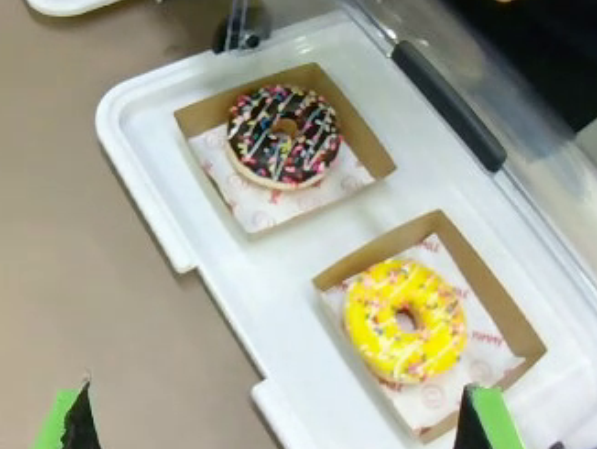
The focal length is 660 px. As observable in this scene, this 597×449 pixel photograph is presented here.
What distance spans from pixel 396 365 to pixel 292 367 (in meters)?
0.074

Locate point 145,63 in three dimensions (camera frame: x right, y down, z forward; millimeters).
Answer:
(-140, -149, 588)

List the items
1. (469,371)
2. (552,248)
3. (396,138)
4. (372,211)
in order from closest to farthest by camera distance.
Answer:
(552,248) < (469,371) < (372,211) < (396,138)

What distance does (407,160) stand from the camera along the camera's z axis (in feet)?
1.876

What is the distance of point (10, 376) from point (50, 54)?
30.6 centimetres

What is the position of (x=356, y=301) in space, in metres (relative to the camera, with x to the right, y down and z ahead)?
(0.041, 0.054, 0.467)

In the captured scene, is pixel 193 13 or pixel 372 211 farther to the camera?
pixel 193 13

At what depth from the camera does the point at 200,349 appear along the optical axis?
18.40 inches

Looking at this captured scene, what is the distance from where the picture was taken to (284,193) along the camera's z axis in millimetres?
529

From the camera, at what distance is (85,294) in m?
0.472

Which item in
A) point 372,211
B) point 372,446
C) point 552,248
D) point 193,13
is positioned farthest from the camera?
point 193,13

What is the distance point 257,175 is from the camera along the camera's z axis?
0.518 metres

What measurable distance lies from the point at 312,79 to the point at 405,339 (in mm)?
246

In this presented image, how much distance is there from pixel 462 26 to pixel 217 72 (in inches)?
9.09

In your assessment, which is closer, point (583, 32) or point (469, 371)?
point (469, 371)

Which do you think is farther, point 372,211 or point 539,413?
point 372,211

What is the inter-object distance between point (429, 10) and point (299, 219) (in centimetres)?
18.9

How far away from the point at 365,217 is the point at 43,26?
1.177 ft

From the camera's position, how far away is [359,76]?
0.610 meters

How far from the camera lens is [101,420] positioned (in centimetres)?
43.0

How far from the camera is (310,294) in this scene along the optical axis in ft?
1.622

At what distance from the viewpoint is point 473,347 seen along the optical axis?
1.604 ft

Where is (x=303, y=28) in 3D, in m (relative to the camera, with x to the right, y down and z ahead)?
(0.005, -0.186, 0.612)
